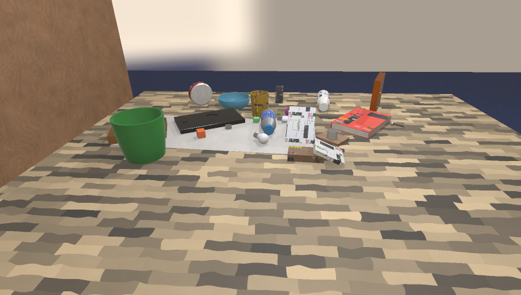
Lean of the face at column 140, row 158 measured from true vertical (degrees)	10
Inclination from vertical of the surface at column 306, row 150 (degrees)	90
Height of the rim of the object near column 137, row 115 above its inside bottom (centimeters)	10
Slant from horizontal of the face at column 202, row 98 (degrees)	90
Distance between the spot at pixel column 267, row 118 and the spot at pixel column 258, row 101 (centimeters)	12
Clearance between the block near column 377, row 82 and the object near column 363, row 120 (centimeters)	1
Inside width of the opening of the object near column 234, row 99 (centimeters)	12
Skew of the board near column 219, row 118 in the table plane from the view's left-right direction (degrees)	24
